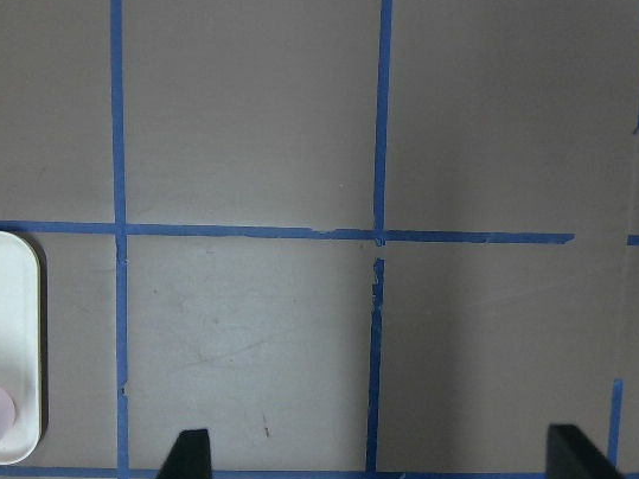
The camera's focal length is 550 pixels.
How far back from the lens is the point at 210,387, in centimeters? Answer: I'd say 53.3 cm.
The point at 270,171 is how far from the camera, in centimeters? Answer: 51.2 cm.
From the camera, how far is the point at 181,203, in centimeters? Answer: The camera is 51.4 cm from the point at 181,203.
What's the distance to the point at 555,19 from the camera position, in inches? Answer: Approximately 19.6 in.
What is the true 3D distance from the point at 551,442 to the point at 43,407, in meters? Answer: They're about 0.521 m apart.
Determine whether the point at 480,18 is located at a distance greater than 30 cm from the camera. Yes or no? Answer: yes
